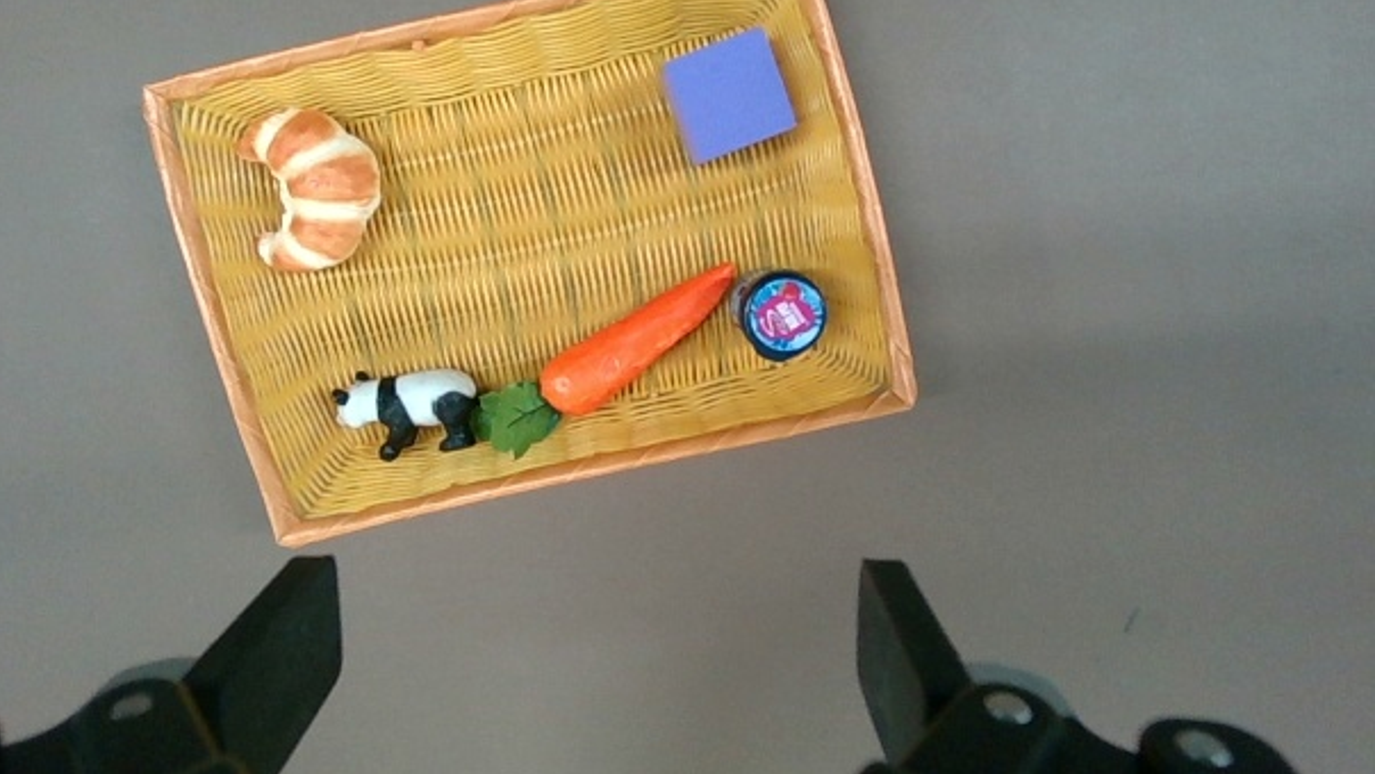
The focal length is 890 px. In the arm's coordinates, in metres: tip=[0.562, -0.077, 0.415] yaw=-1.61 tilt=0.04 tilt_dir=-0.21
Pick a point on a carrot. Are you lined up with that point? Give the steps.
Carrot: pixel (593, 369)
Going straight down, the gripper lands at: (634, 349)
Gap right in the picture ~ -0.026 m
Gap up in the picture ~ -0.011 m
Picture right, in the arm's axes = (cos(yaw), sin(yaw)) = (cos(-1.61), sin(-1.61)) = (-0.039, -0.999)
Picture up, in the arm's axes = (-sin(yaw), cos(yaw)) = (0.999, -0.039)
Move = gap right * picture right + gap up * picture up = -0.026 * (-0.039, -0.999) + (-0.011) * (0.999, -0.039) = (-0.010, 0.026) m
New position = tip + move = (0.562, -0.077) + (-0.010, 0.026) = (0.552, -0.051) m
Distance to move = sqrt((-0.010)**2 + 0.026**2) = 0.028 m
Lined up (within 0.02 m)? 0.028 >= 0.02, so no
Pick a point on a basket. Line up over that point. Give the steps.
Basket: pixel (547, 201)
Going straight down, the gripper lands at: (634, 349)
Gap right in the picture ~ -0.055 m
Gap up in the picture ~ 0.093 m
Picture right, in the arm's axes = (cos(yaw), sin(yaw)) = (cos(-1.61), sin(-1.61)) = (-0.039, -0.999)
Picture up, in the arm's axes = (-sin(yaw), cos(yaw)) = (0.999, -0.039)
Move = gap right * picture right + gap up * picture up = -0.055 * (-0.039, -0.999) + 0.093 * (0.999, -0.039) = (0.095, 0.051) m
New position = tip + move = (0.562, -0.077) + (0.095, 0.051) = (0.657, -0.026) m
Distance to move = sqrt(0.095**2 + 0.051**2) = 0.108 m
Lined up before the move (within 0.02 m)? 0.108 >= 0.02, so no
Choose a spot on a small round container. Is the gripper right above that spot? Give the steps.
Small round container: pixel (779, 308)
Going straight down, the gripper lands at: (634, 349)
Gap right in the picture ~ 0.082 m
Gap up in the picture ~ 0.028 m
Picture right, in the arm's axes = (cos(yaw), sin(yaw)) = (cos(-1.61), sin(-1.61)) = (-0.039, -0.999)
Picture up, in the arm's axes = (-sin(yaw), cos(yaw)) = (0.999, -0.039)
Move = gap right * picture right + gap up * picture up = 0.082 * (-0.039, -0.999) + 0.028 * (0.999, -0.039) = (0.025, -0.083) m
New position = tip + move = (0.562, -0.077) + (0.025, -0.083) = (0.587, -0.160) m
Distance to move = sqrt(0.025**2 + (-0.083)**2) = 0.087 m
Lined up (within 0.02 m)? 0.087 >= 0.02, so no
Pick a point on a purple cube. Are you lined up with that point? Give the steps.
Purple cube: pixel (725, 87)
Going straight down, the gripper lands at: (634, 349)
Gap right in the picture ~ 0.055 m
Gap up in the picture ~ 0.153 m
Picture right, in the arm's axes = (cos(yaw), sin(yaw)) = (cos(-1.61), sin(-1.61)) = (-0.039, -0.999)
Picture up, in the arm's axes = (-sin(yaw), cos(yaw)) = (0.999, -0.039)
Move = gap right * picture right + gap up * picture up = 0.055 * (-0.039, -0.999) + 0.153 * (0.999, -0.039) = (0.151, -0.061) m
New position = tip + move = (0.562, -0.077) + (0.151, -0.061) = (0.713, -0.138) m
Distance to move = sqrt(0.151**2 + (-0.061)**2) = 0.163 m
Lined up (within 0.02 m)? 0.163 >= 0.02, so no
